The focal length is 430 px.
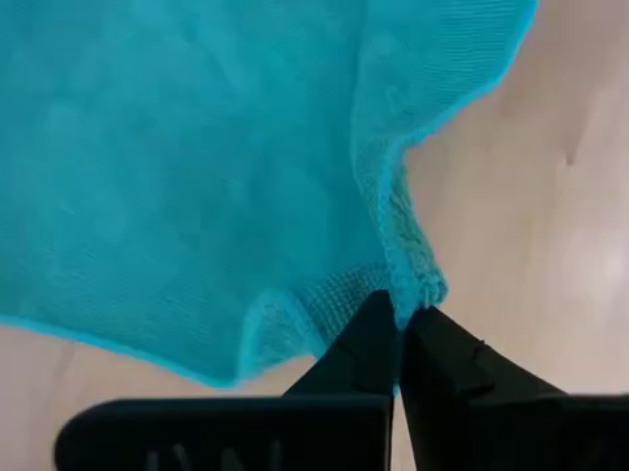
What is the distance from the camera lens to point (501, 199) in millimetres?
199

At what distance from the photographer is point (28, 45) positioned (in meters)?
0.168

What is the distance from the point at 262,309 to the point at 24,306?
8.9 cm

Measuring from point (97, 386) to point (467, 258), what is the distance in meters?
0.167

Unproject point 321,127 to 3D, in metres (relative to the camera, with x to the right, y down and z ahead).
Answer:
(0.003, -0.045, 0.177)

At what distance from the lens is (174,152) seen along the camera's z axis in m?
0.174

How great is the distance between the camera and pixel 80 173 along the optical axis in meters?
0.171

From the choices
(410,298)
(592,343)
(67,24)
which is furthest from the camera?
(592,343)

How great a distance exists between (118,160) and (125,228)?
0.088 feet

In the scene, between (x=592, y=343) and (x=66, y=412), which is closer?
(x=66, y=412)

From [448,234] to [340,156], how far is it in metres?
0.064

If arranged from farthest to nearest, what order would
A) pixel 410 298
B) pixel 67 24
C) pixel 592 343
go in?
pixel 592 343 > pixel 67 24 > pixel 410 298

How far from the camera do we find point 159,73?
0.173 meters

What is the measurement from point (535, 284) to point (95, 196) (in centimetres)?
20.0

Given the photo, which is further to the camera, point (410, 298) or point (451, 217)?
point (451, 217)

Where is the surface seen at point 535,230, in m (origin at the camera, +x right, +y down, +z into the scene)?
(0.109, -0.002, 0.201)

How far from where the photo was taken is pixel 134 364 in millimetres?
176

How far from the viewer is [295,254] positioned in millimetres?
175

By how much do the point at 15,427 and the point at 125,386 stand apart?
0.041 m

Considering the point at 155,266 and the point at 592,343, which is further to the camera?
the point at 592,343

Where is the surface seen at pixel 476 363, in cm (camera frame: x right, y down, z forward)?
(2.6, 2.0, 6.5)

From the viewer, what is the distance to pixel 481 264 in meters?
0.197

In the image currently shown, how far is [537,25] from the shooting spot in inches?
7.97
